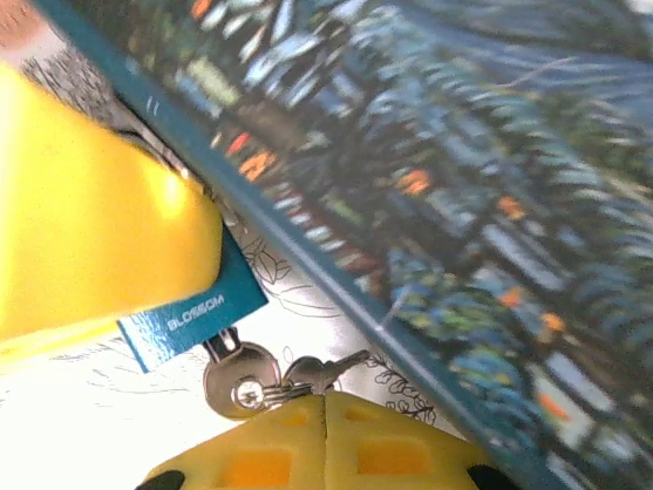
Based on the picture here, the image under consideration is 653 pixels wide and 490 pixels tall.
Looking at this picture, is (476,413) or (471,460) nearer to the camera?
(476,413)

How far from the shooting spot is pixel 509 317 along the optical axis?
0.04 m

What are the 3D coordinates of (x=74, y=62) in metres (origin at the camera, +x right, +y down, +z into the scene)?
(-0.085, -0.062, 0.151)

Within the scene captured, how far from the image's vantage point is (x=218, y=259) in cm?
7.8

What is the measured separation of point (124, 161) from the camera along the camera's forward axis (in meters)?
0.07

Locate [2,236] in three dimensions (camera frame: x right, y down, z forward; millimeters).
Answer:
(-37, -1, 51)

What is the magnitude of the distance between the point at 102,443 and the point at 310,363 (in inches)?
2.29

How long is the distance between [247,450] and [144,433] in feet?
0.19

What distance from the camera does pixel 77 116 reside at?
6.0 cm

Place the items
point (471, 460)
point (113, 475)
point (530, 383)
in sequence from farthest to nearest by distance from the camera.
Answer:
point (113, 475), point (471, 460), point (530, 383)

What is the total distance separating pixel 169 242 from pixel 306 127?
31 millimetres

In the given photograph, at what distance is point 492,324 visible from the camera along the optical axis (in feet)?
0.15

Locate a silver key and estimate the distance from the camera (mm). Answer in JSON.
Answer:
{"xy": [311, 371], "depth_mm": 117}

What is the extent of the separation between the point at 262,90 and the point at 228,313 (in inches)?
1.60

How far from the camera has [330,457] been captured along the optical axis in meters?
0.07

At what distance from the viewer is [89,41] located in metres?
0.06

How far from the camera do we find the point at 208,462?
0.215 feet

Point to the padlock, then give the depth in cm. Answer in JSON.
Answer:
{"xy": [192, 312], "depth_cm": 7.6}

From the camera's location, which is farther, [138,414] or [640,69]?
[138,414]

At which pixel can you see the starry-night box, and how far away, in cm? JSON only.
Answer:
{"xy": [444, 160], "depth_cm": 4.8}
